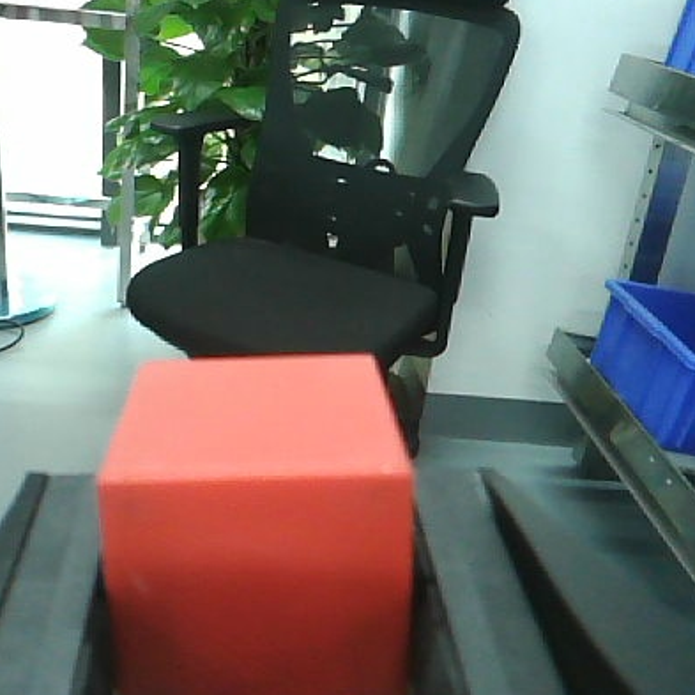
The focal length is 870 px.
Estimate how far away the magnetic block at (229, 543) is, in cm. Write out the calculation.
Real size ≈ 3.0 cm
Opposite edges: (104, 546), (411, 540)
Size in pixels = √((411 - 104)² + (546 - 540)²) = 307 px
Depth = focal length · real size / size in pixels = 870 · 3.0 / 307 = 8.5 cm
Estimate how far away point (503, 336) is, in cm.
193.1
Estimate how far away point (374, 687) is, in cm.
9.2
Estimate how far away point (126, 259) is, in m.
2.500
